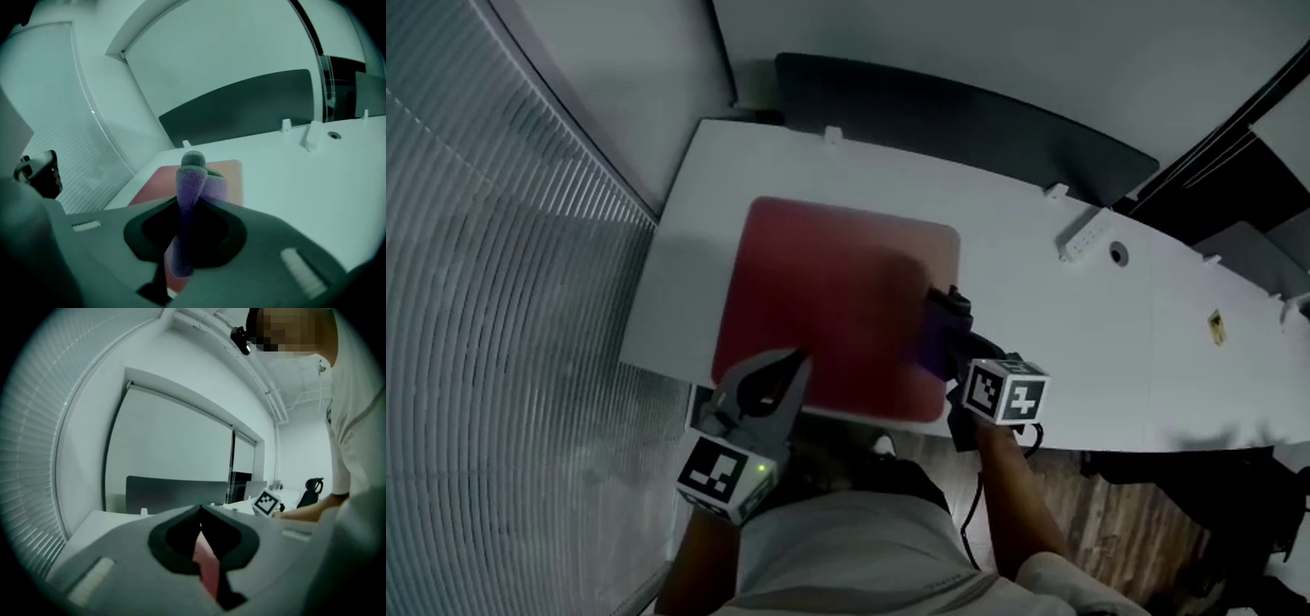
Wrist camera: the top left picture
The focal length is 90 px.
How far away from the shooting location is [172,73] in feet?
1.758

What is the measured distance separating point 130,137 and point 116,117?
0.191 metres

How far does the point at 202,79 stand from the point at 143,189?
74.9cm

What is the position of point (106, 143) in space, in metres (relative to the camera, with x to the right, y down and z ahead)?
(-0.596, -0.070, 0.499)

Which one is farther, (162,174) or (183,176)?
(162,174)

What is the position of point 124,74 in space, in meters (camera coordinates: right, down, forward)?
(-0.616, -0.725, 0.566)

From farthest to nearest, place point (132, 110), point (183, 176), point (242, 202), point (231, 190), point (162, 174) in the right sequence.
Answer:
point (132, 110) → point (162, 174) → point (231, 190) → point (242, 202) → point (183, 176)

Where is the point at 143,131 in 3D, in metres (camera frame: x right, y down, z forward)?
(-0.424, -0.188, 0.731)

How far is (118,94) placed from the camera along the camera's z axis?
0.548m

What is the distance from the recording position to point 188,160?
0.105m

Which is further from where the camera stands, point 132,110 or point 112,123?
point 132,110

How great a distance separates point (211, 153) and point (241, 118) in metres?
0.215

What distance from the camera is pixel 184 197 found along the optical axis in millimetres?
88

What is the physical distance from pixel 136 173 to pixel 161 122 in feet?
1.430

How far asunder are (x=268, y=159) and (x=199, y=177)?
32.4 centimetres

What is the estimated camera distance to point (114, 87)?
50.9 centimetres

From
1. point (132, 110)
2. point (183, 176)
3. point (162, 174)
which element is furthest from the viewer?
point (132, 110)

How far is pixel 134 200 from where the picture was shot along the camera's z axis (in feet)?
1.276

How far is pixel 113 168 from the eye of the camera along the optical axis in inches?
20.90

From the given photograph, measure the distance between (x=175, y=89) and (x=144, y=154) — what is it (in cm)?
57.4

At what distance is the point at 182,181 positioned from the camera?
0.294ft

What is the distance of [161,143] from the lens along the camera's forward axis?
88.6 cm

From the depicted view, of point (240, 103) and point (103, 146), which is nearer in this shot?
point (240, 103)
